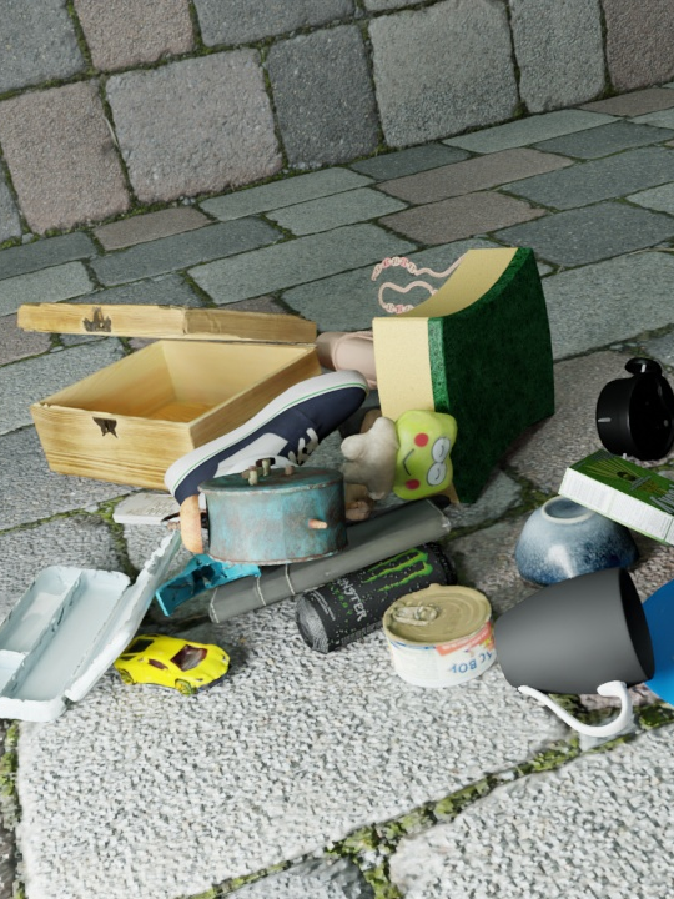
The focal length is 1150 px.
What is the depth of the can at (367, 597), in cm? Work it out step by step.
Edges: (299, 632), (450, 560)
True size ≈ 14.0 cm
Size in pixels = sqrt((450 - 299)^2 + (632 - 560)^2) = 167 px
Distance = focal length * true size / size in pixels = 1150 * 14.0 / 167 = 96.4 cm
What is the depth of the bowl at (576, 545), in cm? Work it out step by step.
Edges: (514, 551), (638, 551)
True size ≈ 10.7 cm
Size in pixels = 638 - 514 = 124 px
Distance = focal length * true size / size in pixels = 1150 * 10.7 / 124 = 99.2 cm
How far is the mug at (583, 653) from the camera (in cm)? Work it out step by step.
Edges: (595, 571), (595, 737)
True size ≈ 11.8 cm
Size in pixels = 737 - 571 = 166 px
Distance = focal length * true size / size in pixels = 1150 * 11.8 / 166 = 81.7 cm
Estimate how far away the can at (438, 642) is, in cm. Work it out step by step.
Edges: (383, 633), (493, 633)
True size ≈ 8.6 cm
Size in pixels = 493 - 383 = 110 px
Distance = focal length * true size / size in pixels = 1150 * 8.6 / 110 = 89.9 cm
